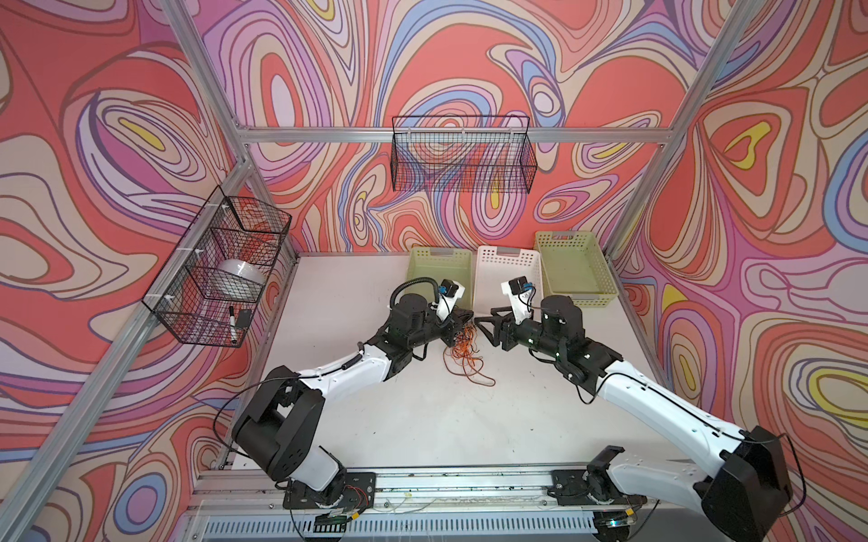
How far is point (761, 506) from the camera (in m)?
0.40
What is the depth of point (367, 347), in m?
0.62
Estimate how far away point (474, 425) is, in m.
0.85
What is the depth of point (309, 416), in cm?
43.9
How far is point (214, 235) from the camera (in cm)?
76.9
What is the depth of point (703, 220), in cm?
83.9
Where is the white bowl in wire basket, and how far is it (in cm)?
(241, 268), 74.9 cm
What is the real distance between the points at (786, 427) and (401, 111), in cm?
111.0
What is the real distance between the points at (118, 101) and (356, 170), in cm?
54.2
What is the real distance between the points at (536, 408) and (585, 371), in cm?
35.7
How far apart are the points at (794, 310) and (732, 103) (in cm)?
49.7
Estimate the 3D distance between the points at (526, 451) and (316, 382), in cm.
57.6
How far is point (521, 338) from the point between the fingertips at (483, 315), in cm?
12.0
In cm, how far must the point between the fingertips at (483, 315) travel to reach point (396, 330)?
21.6
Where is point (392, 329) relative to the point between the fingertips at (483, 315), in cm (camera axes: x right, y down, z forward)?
-19.9, 2.0, -9.6
